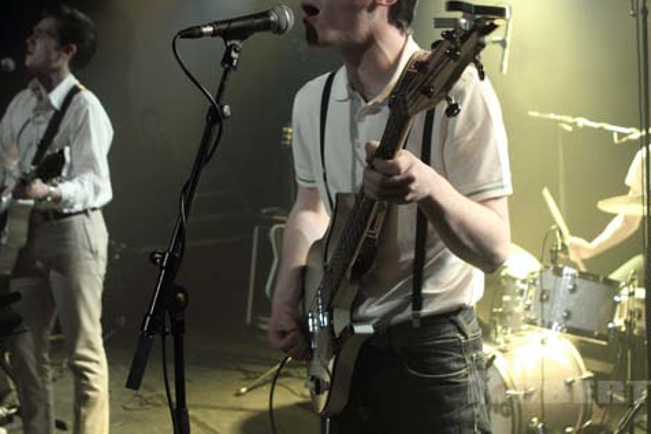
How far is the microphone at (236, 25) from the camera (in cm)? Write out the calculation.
Edges: (179, 38), (292, 11)
Real size parallel to the image plane ≈ 31.1 cm
Size in the image = sqrt((292 - 179)^2 + (38 - 11)^2) = 116 px
Focal length ≈ 820 px
Distance = focal length * real size / size in the image = 820 * 31.1 / 116 = 219.8 cm
